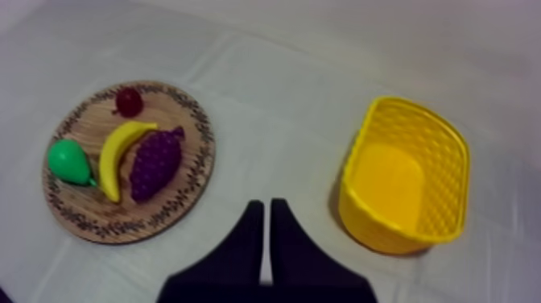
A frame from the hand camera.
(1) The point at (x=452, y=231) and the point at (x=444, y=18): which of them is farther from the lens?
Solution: point at (x=444, y=18)
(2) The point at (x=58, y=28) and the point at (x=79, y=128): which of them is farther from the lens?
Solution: point at (x=58, y=28)
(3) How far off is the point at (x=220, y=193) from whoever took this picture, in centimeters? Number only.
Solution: 44.6
